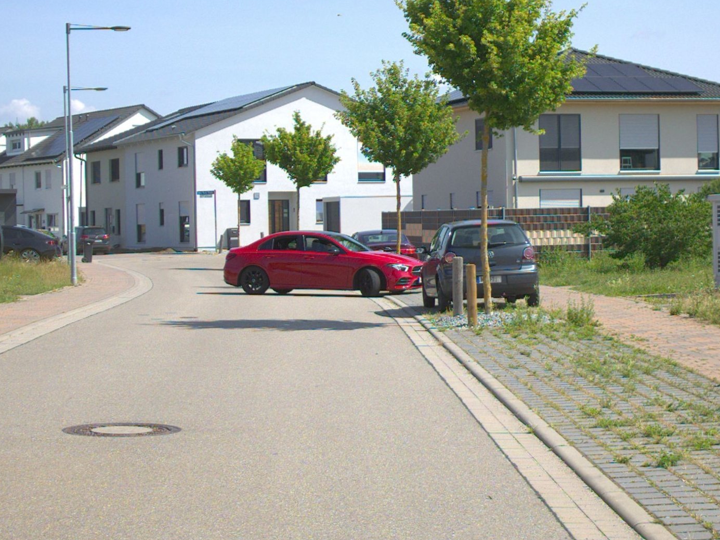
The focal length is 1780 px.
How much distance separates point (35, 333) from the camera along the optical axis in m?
23.4

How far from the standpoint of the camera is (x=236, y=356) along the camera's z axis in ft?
65.9

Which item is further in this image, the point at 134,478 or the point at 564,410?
the point at 564,410

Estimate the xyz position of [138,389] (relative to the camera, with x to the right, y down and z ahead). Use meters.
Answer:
(-2.01, 1.07, 16.17)

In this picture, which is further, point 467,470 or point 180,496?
point 467,470

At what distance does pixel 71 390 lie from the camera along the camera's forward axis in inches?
627

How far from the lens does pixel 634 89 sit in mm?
65420

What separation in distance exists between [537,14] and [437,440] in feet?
44.2

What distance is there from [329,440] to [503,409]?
100 inches

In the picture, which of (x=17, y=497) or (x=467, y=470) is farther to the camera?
(x=467, y=470)

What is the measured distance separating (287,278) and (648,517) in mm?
30073

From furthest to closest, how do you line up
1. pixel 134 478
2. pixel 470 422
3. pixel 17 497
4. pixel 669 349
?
pixel 669 349 > pixel 470 422 > pixel 134 478 > pixel 17 497

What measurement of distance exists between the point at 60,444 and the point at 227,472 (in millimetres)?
1736

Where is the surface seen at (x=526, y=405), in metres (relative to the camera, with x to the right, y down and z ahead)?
(1.37, 1.10, 14.65)

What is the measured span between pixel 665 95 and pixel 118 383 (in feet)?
169

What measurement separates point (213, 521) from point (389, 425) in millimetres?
4349

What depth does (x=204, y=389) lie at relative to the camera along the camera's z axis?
53.0ft

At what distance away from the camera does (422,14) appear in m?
25.4

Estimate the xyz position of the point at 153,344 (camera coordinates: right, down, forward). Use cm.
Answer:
(-253, 90, 2180)

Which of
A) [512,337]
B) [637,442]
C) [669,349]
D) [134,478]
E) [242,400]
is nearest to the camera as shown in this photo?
[134,478]

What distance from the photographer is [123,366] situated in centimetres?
1853

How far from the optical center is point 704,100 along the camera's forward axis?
217 ft

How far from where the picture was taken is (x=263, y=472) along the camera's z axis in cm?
1094
